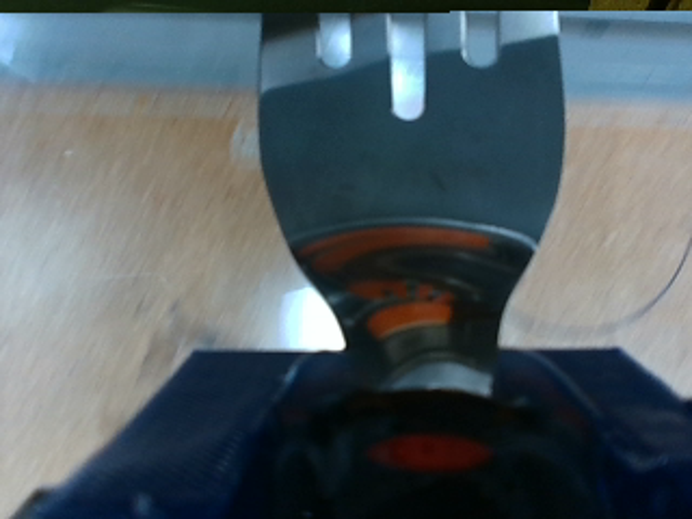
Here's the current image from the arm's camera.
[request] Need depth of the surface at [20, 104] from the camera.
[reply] around 25.2 cm
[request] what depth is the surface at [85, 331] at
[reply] around 26.0 cm
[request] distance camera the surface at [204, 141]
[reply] around 26.5 cm
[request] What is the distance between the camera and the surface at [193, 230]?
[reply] around 26.6 cm
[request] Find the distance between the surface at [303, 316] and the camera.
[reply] around 27.5 cm
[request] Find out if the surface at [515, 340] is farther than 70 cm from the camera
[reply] no
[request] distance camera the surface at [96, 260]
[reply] around 26.0 cm
